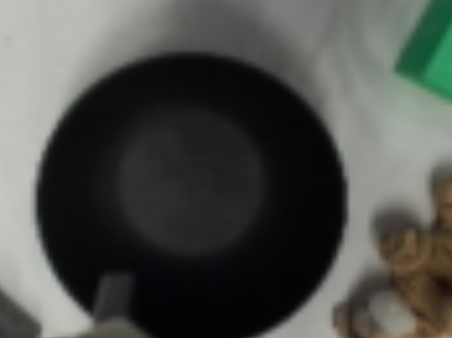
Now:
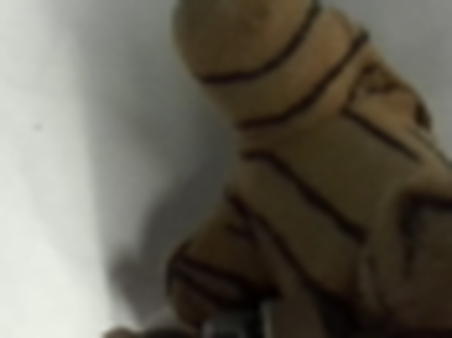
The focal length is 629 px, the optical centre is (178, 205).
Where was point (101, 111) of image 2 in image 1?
[374, 215]
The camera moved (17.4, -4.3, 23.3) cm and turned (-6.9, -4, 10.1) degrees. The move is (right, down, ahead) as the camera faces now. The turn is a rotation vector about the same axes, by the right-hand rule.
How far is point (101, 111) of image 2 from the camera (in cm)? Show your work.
Same point in image 1: (374, 215)
Lens distortion: small
With the camera's turn undone = (374, 215) rotated by (6.9, 4, -10.1) degrees = (417, 99)
Parallax in x = 417 - 101 = 316 px
Pixels from centre = 417 - 178 = 239 px
Depth = (focal length * move right - pixels from centre * move ahead) / parallax = (629 * 17.4 - 239 * 23.3) / 316 = (10944.6 - 5568.7) / 316 = 5375.9 / 316 = 17.0 cm
